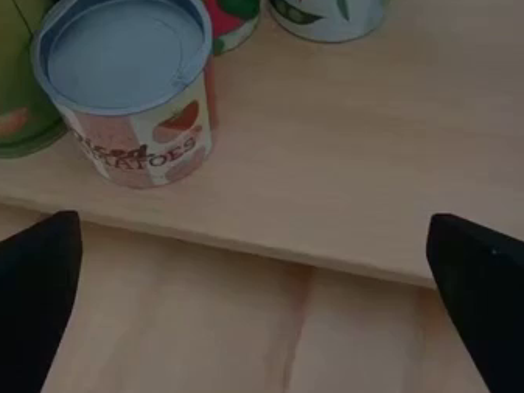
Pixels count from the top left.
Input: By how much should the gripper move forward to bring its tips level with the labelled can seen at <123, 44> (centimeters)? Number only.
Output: 9.2
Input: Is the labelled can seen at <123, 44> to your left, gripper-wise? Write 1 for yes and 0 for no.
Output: 1
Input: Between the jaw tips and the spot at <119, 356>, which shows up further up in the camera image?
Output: the jaw tips
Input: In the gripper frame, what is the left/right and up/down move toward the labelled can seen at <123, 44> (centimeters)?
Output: left: 4.6 / up: 2.9
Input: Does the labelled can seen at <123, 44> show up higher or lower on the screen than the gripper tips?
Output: higher
